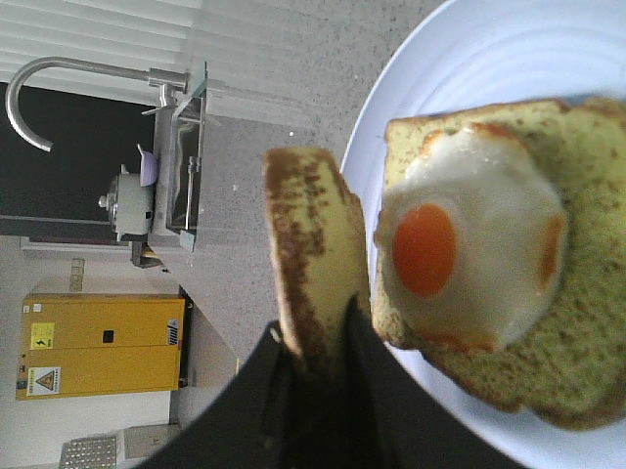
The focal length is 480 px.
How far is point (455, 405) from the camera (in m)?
0.225
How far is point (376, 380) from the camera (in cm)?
8.4
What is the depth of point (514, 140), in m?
0.163
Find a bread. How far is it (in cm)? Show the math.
Location: (314, 212)
Edges: (309, 148), (328, 383)
Size in pixels = √((328 − 309)² + (383 − 148)²) = 236 px
Physical size ≈ 5.3 cm
Depth = focal length × physical size / size in pixels = 480 × 5.3 / 236 = 10.8 cm
